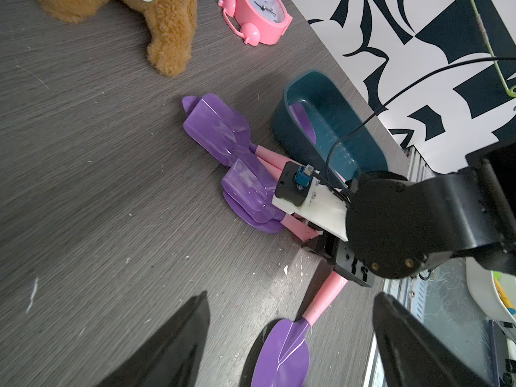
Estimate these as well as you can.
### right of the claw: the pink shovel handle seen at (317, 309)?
yes

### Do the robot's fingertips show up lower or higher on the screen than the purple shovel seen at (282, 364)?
higher

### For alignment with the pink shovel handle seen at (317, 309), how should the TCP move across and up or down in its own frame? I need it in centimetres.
4.1 centimetres right / 18.1 centimetres down

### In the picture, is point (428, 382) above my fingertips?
no

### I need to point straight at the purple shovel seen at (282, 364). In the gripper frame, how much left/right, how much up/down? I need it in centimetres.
0.5 centimetres left / 20.5 centimetres down

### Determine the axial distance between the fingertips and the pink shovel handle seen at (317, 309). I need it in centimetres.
12.6 centimetres

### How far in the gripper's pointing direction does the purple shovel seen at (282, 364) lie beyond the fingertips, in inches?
3.0 inches

